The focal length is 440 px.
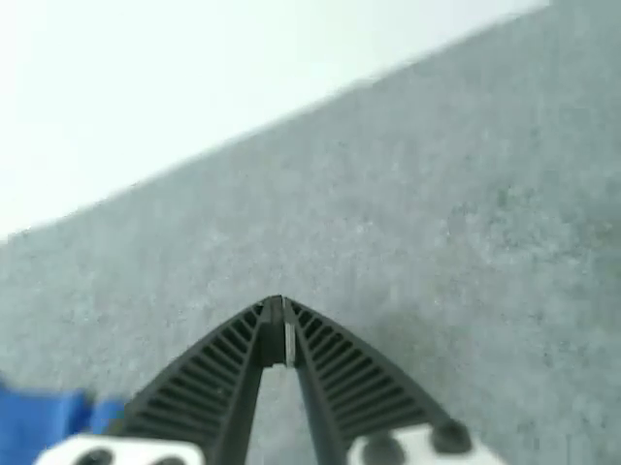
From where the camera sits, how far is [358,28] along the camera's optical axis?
515 millimetres

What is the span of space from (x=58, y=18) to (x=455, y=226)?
37.9cm

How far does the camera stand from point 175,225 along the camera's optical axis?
43.2 cm

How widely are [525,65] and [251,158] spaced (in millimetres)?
338

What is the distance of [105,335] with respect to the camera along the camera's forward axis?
35.4cm

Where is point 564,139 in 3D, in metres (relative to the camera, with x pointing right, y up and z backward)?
(0.241, 0.090, -0.417)

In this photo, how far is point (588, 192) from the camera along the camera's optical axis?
365 millimetres

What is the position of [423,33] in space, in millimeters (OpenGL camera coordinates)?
(145, 255, -559)

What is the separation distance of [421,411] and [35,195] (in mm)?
472

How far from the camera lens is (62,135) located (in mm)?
424

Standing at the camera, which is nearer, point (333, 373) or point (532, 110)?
point (333, 373)

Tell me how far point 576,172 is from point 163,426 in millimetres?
407

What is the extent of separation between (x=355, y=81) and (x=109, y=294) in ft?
1.236

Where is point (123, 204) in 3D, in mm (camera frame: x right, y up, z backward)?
(-198, 30, -469)

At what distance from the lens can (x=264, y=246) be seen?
15.39 inches

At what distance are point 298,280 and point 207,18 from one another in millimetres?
275

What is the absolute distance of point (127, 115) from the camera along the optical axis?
17.47 inches

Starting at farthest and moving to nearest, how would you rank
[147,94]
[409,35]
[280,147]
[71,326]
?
1. [409,35]
2. [280,147]
3. [147,94]
4. [71,326]

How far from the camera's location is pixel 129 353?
0.339 meters

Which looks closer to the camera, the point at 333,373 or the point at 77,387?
the point at 333,373

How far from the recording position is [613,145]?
0.398 metres

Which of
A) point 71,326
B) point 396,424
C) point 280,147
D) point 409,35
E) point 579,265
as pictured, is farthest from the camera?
point 409,35

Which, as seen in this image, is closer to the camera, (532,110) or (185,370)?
(185,370)
